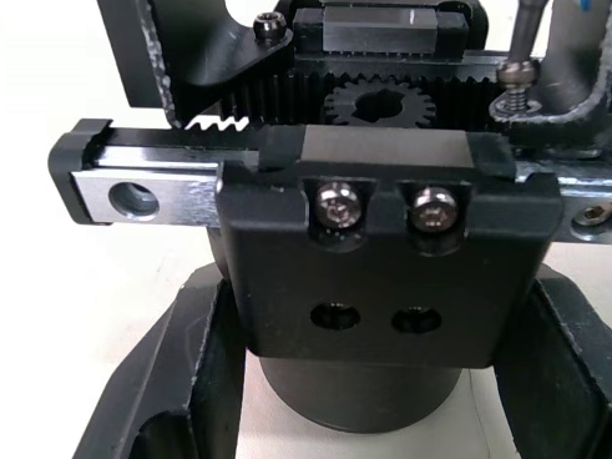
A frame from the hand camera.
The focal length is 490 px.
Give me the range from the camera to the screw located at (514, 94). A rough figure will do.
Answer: 7 centimetres.
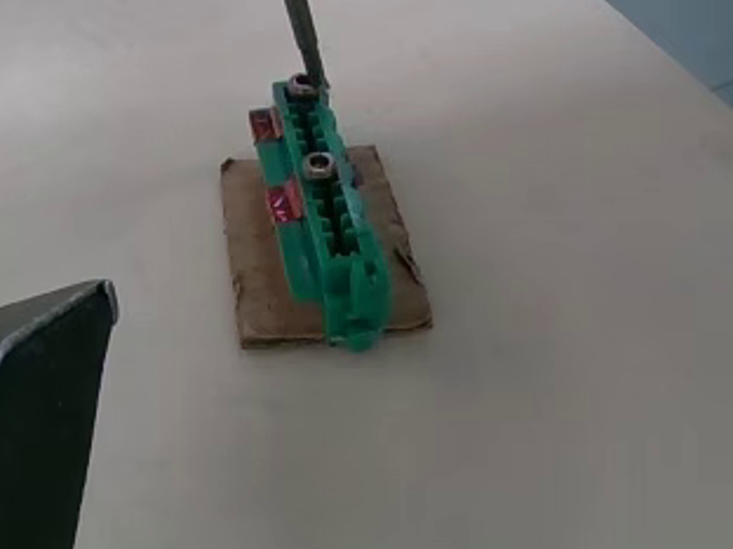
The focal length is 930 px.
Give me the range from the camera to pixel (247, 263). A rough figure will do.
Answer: 14 centimetres.
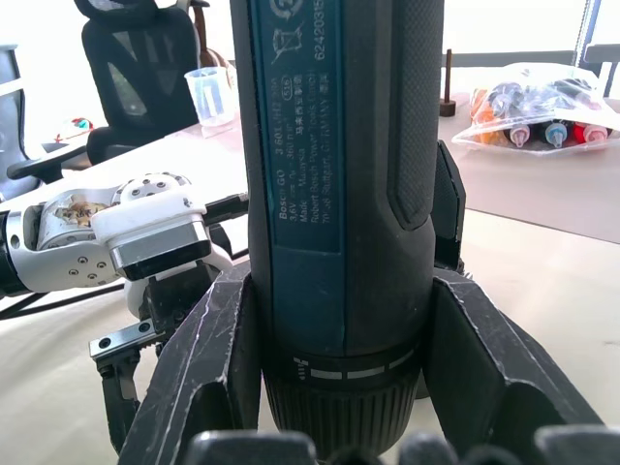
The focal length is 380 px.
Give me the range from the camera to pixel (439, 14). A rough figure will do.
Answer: 6 centimetres.
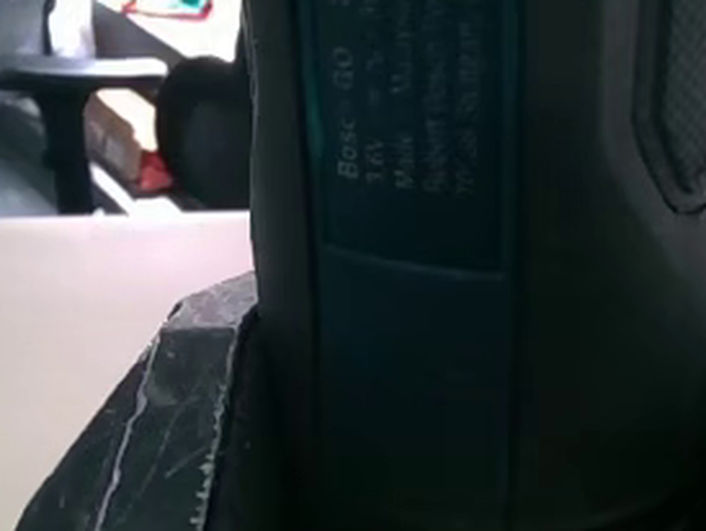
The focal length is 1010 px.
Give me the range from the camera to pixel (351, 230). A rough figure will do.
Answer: 7 centimetres.
